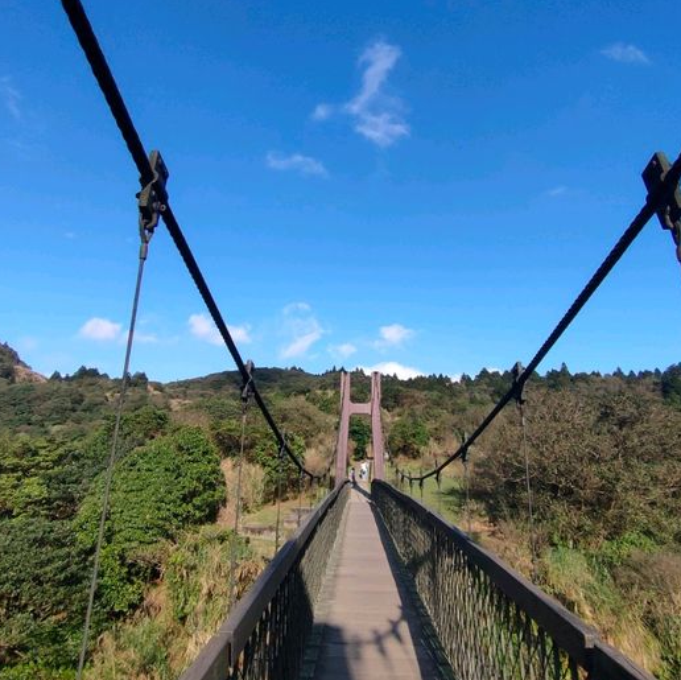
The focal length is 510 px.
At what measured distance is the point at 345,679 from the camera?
271 centimetres

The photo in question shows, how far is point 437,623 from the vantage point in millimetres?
3394

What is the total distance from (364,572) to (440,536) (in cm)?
195

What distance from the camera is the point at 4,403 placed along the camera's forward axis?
35.8 meters

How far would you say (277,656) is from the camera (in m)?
2.09

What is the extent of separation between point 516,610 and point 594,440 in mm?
8669

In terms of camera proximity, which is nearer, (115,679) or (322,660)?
(322,660)

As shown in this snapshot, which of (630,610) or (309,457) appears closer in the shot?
(630,610)

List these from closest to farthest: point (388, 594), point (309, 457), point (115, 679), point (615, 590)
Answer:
point (388, 594) < point (115, 679) < point (615, 590) < point (309, 457)

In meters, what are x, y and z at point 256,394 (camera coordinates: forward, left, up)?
(3.82, 0.62, -0.40)

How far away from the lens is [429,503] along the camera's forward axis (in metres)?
12.2

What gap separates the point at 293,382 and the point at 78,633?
39.9m

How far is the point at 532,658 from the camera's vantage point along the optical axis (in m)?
1.76

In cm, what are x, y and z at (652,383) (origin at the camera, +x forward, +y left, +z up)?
(2856, -1749, -242)

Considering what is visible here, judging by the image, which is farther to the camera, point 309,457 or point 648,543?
point 309,457

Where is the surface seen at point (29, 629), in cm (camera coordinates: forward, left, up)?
(715, 416, -386)

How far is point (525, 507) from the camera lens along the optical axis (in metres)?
9.46

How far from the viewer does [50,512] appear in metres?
12.6

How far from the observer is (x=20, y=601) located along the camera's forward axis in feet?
25.2

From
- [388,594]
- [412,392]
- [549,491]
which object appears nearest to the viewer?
[388,594]

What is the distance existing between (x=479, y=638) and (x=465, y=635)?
0.93ft

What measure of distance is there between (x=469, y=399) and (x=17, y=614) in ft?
93.5

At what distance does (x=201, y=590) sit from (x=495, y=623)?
6202 mm
